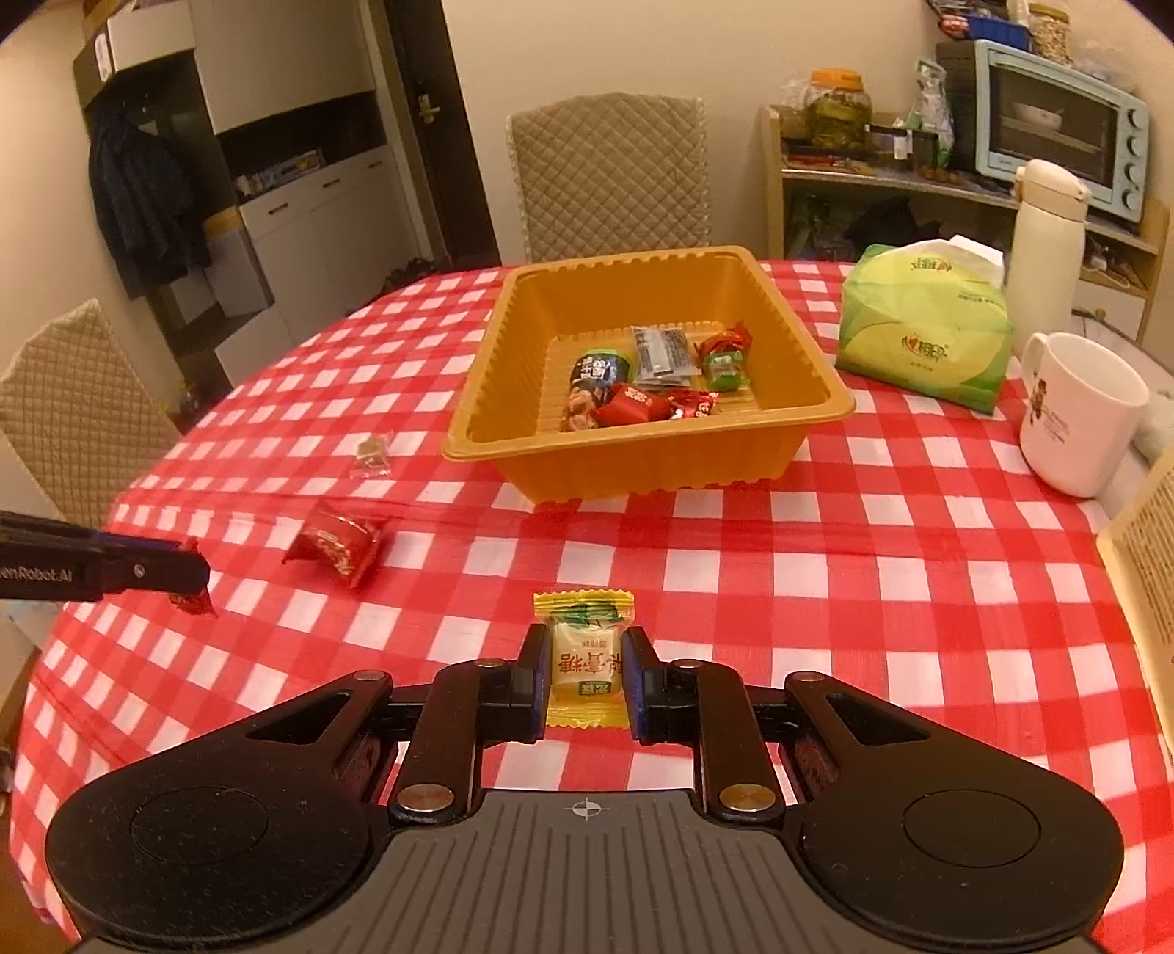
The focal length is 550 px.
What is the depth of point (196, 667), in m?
0.275
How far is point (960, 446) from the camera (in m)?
0.306
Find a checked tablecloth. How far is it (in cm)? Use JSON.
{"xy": [843, 587], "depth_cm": 25.1}
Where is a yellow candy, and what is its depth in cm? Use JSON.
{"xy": [587, 660], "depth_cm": 13.6}
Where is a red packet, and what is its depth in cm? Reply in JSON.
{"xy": [337, 546], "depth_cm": 29.8}
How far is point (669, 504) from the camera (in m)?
0.312
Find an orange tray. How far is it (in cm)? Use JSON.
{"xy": [800, 352], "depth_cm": 30.4}
